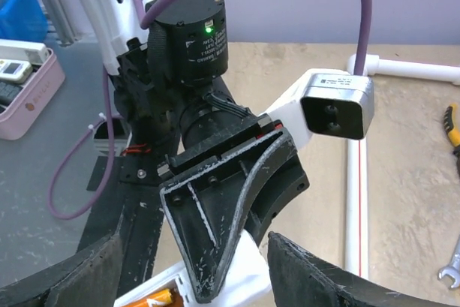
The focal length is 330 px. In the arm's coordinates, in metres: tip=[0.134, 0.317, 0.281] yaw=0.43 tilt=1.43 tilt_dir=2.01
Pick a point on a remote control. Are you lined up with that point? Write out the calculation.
Remote control: at (243, 282)
Spot straight below the gripper: (203, 286)
Error right in the image ≈ 0.025 m
Error up in the image ≈ 0.003 m
Image right, in the arm's axes = (cos(yaw), sin(yaw)) = (cos(0.43), sin(0.43)) = (0.909, 0.417)
Image up, in the arm's axes = (-sin(yaw), cos(yaw)) = (-0.417, 0.909)
Move = error right · image right + error up · image up = 0.025 · (0.909, 0.417) + 0.003 · (-0.417, 0.909) = (0.021, 0.013) m
New position = tip + move = (0.134, 0.317) + (0.021, 0.013) = (0.155, 0.330) m
Length of the move = √(0.021² + 0.013²) = 0.025 m
Lined up (within 0.02 m)? 0.025 ≥ 0.02, so no
